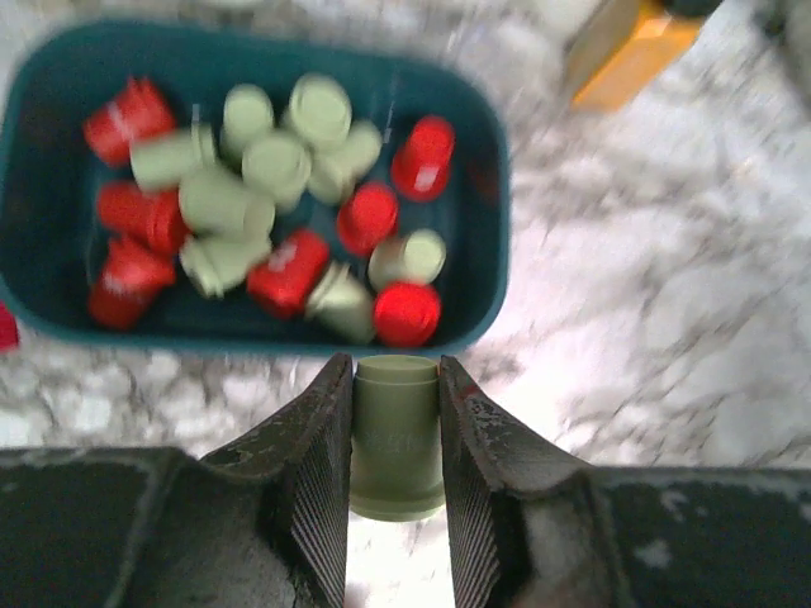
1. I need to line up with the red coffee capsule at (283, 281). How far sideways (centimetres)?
From here, 5.9 cm left.
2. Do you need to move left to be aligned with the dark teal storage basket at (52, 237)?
yes
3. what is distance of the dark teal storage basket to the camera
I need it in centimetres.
Estimated at 25.5 cm.
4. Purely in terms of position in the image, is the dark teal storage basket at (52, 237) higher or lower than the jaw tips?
In the image, the dark teal storage basket at (52, 237) appears higher than the jaw tips.
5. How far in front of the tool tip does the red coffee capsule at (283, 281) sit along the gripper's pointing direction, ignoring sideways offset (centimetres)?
The red coffee capsule at (283, 281): 9.8 cm.
